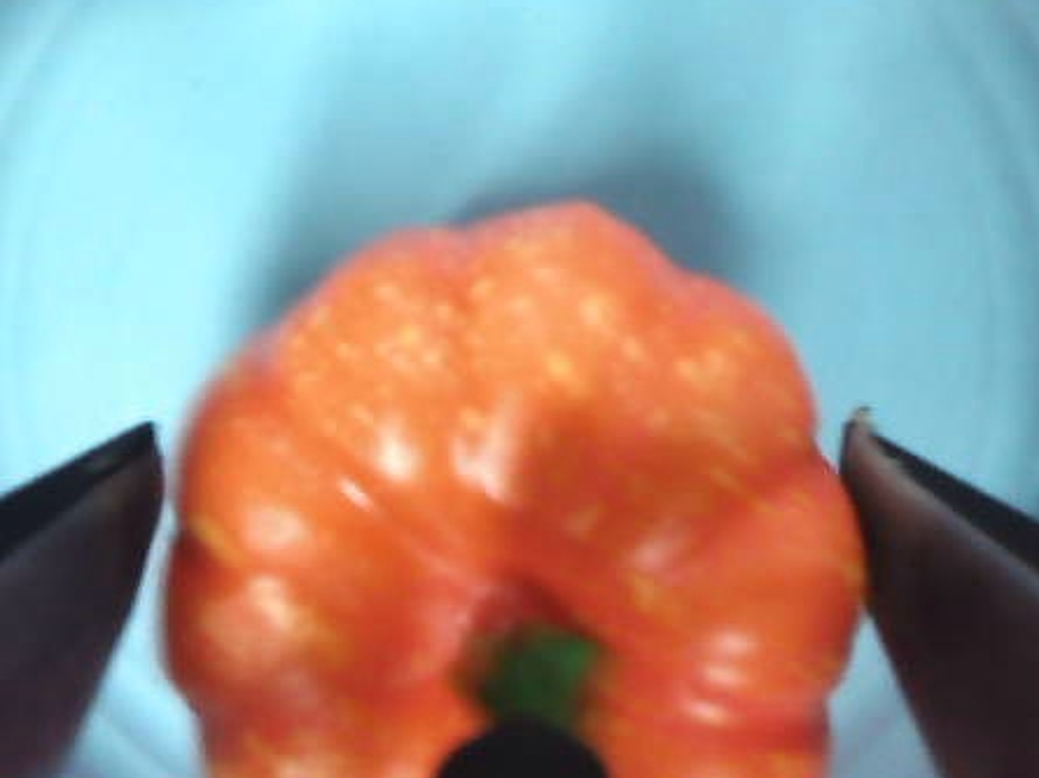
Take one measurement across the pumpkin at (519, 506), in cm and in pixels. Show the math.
Actual size ~ 7.1 cm
Opposite edges: (180, 506), (851, 506)
Size in pixels = 851 - 180 = 671 px
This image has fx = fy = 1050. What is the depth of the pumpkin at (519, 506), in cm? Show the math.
Depth = focal length * actual size / size in pixels = 1050 * 7.1 / 671 = 11.1 cm
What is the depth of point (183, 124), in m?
0.16
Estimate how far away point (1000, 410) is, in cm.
15.9
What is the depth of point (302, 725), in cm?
10.5
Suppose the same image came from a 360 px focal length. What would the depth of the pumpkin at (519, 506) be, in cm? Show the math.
Depth = focal length * actual size / size in pixels = 360 * 7.1 / 671 = 3.8 cm
